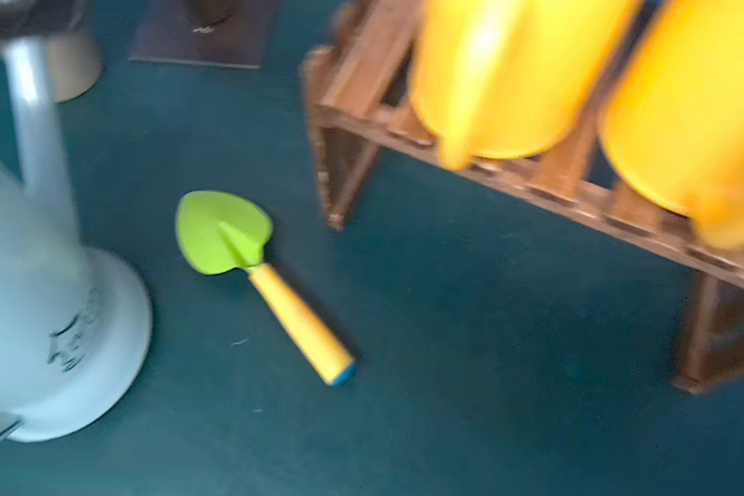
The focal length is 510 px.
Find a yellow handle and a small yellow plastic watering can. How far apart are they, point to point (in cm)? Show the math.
Yellow handle: at (306, 326), depth ≈ 38.5 cm
Small yellow plastic watering can: at (489, 86), depth ≈ 21.6 cm
Gap across the image ≈ 13.6 cm
Depth gap = 38.5 - 21.6 = 16.9 cm
Total distance = sqrt(gap across the image^2 + depth gap^2) = sqrt(13.6^2 + 16.9^2) = 21.7 cm
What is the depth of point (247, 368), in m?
0.40
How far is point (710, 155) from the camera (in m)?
0.22
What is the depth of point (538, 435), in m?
0.37
